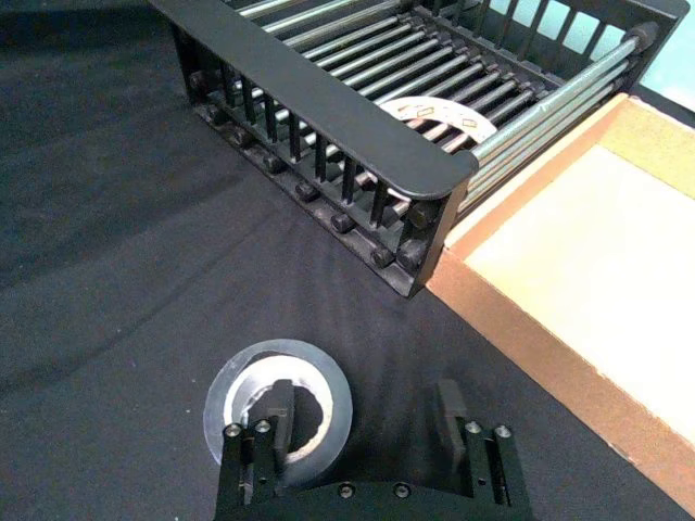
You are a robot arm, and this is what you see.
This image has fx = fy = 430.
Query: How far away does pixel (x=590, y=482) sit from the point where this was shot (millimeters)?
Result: 182
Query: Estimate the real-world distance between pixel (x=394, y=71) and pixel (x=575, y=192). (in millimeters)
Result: 173
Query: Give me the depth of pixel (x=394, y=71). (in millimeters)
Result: 352
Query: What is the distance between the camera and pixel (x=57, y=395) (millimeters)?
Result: 190
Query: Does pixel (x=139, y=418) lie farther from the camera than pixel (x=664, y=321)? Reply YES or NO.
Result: NO.
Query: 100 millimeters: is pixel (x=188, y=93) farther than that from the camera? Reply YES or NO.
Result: YES.
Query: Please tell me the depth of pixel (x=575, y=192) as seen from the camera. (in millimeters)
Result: 285
